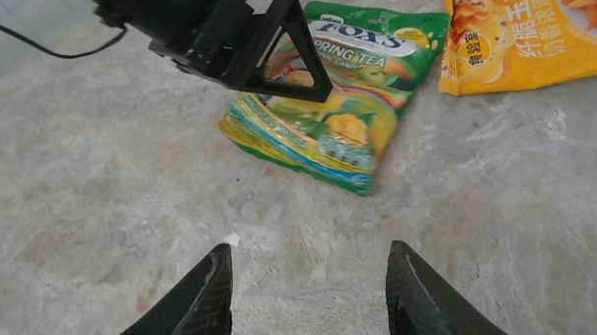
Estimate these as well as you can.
Tell me the gap between the fingertips and the green packet at pixel <376, 52>. In cm, please. Tell me briefly.
Answer:
Estimated at 23.1cm.
Quick sanity check: is the orange packet at pixel <532, 14> closer than 20cm to the end effector tips?
Answer:
No.
